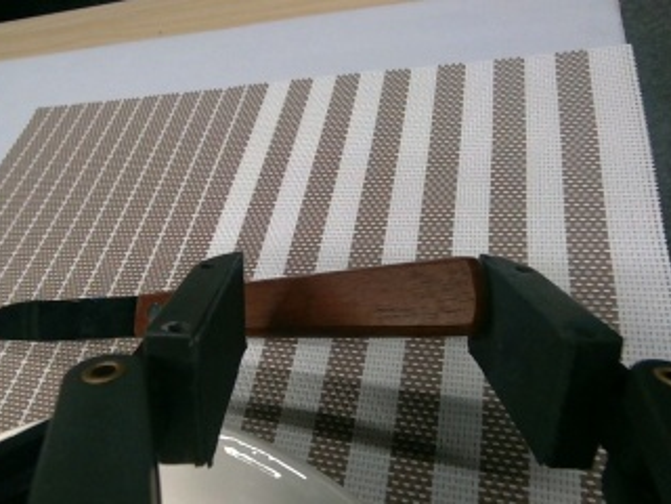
Work out how far the wooden-handled steel knife @ column 290, row 307 is from the camera's viewpoint. (Unit: metres) Reply in plain English.
Answer:
0.113 meters or so.
How far is pixel column 391, row 452 from me, looking through this camera in metres? Reply in plain English.
Answer:
Somewhere near 0.125 meters.
What's the z-distance of pixel column 657, row 297 from the camera in metres? Reply in plain English.
Answer:
Estimated at 0.130 meters.
Compute the norm of the vector from pixel column 594, row 101 to the wooden-handled steel knife @ column 290, row 307. (Unit: metres) Reply in plain English.
Answer:
approx 0.139 meters
closer to camera: pixel column 466, row 412 or pixel column 168, row 198? Reply in plain English.
Answer:
Pixel column 466, row 412, by the look of it.
Is pixel column 227, row 343 out past 0.043 meters from the camera? Write 1 for yes and 0 for no.
Answer:
1
